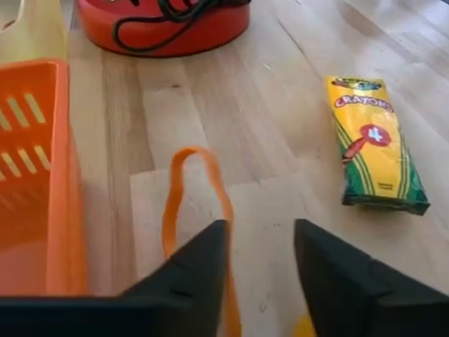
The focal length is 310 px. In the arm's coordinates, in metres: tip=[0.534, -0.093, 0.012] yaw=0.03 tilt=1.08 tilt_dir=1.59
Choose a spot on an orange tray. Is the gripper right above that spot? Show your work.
Orange tray: pixel (3, 231)
Spot straight below the gripper: (258, 263)
Offset right in the picture ≈ -0.112 m
Offset up in the picture ≈ 0.014 m
Picture right, in the arm's axes = (cos(yaw), sin(yaw)) = (cos(0.03), sin(0.03)) = (1.000, 0.030)
Picture up, in the arm's axes = (-sin(yaw), cos(yaw)) = (-0.030, 1.000)
Move = offset right × picture right + offset up × picture up = -0.112 × (1.000, 0.030) + 0.014 × (-0.030, 1.000) = (-0.112, 0.011) m
Goal = tip + move = (0.534, -0.093) + (-0.112, 0.011) = (0.422, -0.082) m
Length of the move = √((-0.112)² + 0.011²) = 0.113 m
Lined up (within 0.02 m)? 0.113 ≥ 0.02, so no
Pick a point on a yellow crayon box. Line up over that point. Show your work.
Yellow crayon box: pixel (383, 184)
Spot straight below the gripper: (258, 263)
Offset right in the picture ≈ 0.054 m
Offset up in the picture ≈ 0.026 m
Picture right, in the arm's axes = (cos(yaw), sin(yaw)) = (cos(0.03), sin(0.03)) = (1.000, 0.030)
Picture up, in the arm's axes = (-sin(yaw), cos(yaw)) = (-0.030, 1.000)
Move = offset right × picture right + offset up × picture up = 0.054 × (1.000, 0.030) + 0.026 × (-0.030, 1.000) = (0.053, 0.028) m
Goal = tip + move = (0.534, -0.093) + (0.053, 0.028) = (0.587, -0.065) m
Length of the move = √(0.053² + 0.028²) = 0.060 m
Already lined up (within 0.02 m)? 0.060 ≥ 0.02, so no
